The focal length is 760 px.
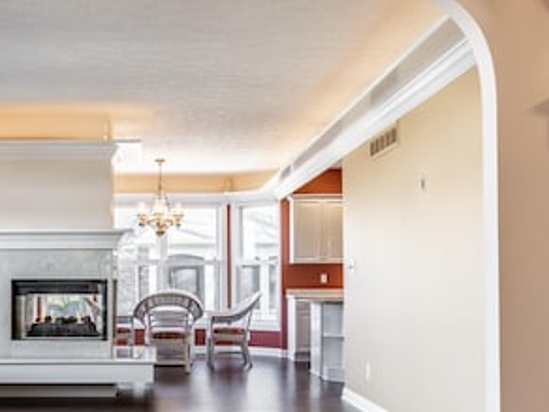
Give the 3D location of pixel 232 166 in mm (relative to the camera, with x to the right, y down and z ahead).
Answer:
(-602, -539, 10693)

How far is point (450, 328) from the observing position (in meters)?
4.72

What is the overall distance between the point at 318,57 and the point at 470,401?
8.37 ft

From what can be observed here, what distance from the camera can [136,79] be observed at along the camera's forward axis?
19.4 feet

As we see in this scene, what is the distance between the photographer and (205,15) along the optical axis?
15.1 feet

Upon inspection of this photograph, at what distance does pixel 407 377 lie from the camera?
18.1 feet

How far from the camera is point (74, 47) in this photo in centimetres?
505

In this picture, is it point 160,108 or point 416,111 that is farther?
point 160,108

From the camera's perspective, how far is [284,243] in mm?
11127

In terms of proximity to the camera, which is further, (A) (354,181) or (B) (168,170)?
(B) (168,170)

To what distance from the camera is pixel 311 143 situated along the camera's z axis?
8.60 metres

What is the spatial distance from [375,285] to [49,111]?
3265mm

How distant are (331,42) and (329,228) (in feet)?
19.0

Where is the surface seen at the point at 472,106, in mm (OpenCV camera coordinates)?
(1070, -535, 4489)

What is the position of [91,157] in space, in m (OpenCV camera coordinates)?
(-1.73, -0.47, 7.12)

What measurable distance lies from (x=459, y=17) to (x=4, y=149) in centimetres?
514

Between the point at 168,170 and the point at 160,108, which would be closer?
the point at 160,108

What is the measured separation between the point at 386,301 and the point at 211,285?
5928 millimetres

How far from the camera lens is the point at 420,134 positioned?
17.7ft

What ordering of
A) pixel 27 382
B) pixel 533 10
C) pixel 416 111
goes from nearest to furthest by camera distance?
pixel 533 10, pixel 416 111, pixel 27 382

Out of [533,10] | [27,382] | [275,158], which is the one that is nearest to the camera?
[533,10]

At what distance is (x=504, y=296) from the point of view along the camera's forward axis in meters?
2.75

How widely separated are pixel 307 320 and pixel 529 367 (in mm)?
8001
